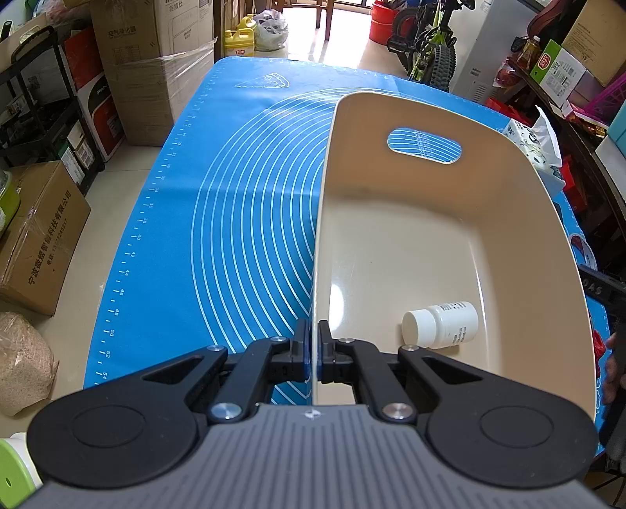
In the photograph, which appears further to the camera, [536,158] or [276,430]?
[536,158]

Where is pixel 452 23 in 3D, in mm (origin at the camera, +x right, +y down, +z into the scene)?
(783, -1318, 1117)

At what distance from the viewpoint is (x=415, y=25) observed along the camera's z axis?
115.5 cm

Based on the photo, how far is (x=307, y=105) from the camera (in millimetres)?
388

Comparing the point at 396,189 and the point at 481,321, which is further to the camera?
the point at 396,189

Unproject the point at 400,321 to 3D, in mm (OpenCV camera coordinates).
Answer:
(78, 58, 249)

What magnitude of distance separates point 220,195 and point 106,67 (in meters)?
0.836

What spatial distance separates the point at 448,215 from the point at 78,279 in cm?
92.2

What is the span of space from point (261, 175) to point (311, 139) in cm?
8.9

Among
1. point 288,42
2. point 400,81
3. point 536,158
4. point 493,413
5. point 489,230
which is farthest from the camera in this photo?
point 288,42

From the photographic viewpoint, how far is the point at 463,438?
4.4cm

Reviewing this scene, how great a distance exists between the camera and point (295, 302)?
0.248 metres

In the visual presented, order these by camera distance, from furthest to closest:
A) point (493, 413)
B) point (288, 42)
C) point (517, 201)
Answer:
point (288, 42) → point (517, 201) → point (493, 413)

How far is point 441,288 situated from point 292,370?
0.720 ft

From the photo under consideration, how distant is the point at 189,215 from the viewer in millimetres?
276

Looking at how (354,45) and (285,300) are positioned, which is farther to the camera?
(354,45)

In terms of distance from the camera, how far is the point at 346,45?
5.211 ft

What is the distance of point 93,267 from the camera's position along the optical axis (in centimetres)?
68.1

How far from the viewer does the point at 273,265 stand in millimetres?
262

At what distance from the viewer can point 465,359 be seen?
9.23 inches

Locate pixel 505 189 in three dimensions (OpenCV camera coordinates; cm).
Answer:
(20.0, -7.0, 25.2)

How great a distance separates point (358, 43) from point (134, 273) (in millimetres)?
2121

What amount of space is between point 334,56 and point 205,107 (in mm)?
1510
